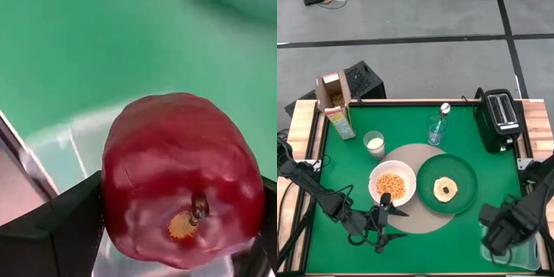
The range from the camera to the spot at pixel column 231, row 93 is 24.3 centimeters.
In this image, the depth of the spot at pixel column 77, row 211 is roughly 7.4 centimeters.
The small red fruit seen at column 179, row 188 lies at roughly 7.6 centimeters from the camera.
